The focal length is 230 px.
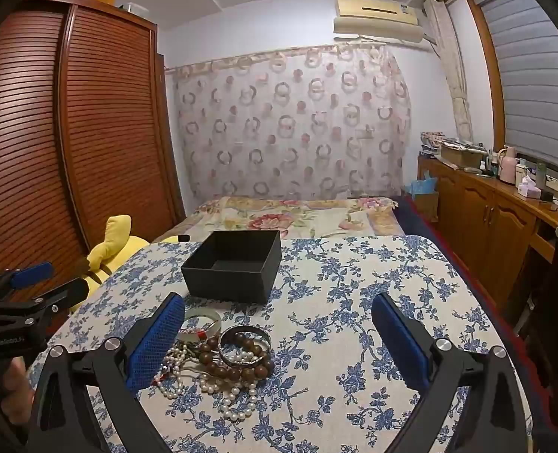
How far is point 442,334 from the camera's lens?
0.21m

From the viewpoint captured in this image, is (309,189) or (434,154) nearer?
(434,154)

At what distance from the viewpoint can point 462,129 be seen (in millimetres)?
1401

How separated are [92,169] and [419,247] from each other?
1.19m

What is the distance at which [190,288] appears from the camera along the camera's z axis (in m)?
0.33

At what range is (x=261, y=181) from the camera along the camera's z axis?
2.25 m

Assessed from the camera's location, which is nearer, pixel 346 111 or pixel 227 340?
pixel 227 340

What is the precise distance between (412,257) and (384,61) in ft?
7.08

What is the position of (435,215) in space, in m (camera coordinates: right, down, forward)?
(1.309, -0.098, 1.613)

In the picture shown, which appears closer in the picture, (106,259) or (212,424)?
(212,424)

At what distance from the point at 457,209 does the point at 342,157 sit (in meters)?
1.14

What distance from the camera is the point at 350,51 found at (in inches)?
63.69

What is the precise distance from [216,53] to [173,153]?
3.724 ft

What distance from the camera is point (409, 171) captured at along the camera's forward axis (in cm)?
199.3

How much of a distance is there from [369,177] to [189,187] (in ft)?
6.14

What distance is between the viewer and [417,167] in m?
1.97

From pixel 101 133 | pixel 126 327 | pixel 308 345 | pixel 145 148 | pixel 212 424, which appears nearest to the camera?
pixel 212 424

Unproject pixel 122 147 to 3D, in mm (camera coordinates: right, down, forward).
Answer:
(-798, -408, 934)

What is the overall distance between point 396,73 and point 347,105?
63.2cm

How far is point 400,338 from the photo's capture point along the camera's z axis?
72 mm

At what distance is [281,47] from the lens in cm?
170.7

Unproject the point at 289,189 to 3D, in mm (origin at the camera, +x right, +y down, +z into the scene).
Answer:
(105, -364, 2252)

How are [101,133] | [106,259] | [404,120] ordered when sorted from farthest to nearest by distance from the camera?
[404,120] > [101,133] > [106,259]
